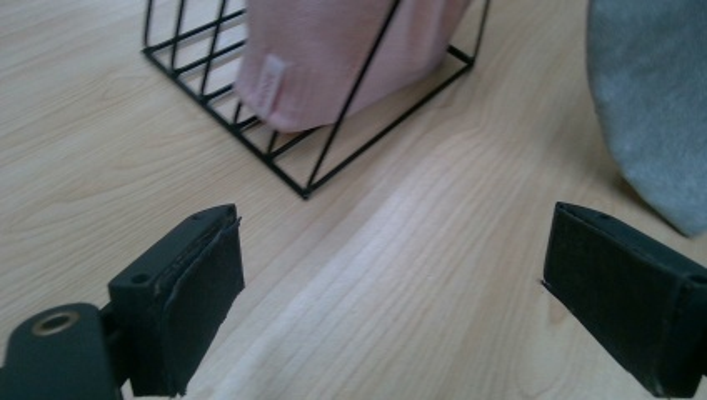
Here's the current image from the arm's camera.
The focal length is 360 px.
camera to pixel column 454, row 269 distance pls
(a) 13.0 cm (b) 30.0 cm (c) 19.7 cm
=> c
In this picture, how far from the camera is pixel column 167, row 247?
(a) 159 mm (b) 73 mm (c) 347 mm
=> b
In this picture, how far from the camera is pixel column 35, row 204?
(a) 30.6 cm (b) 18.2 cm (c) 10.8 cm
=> b
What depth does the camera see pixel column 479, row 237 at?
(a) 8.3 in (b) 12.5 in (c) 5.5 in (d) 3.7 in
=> a
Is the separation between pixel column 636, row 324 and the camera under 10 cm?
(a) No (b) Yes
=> b
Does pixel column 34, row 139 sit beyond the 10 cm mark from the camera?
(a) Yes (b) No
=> a
